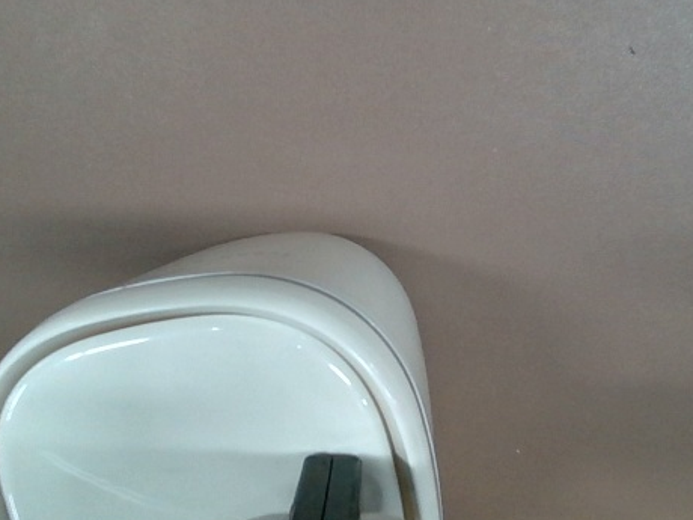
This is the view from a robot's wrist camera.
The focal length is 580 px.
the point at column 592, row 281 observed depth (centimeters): 26.1
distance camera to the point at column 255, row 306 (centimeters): 13.9
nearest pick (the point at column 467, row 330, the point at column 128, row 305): point at column 128, row 305
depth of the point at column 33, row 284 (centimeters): 29.5
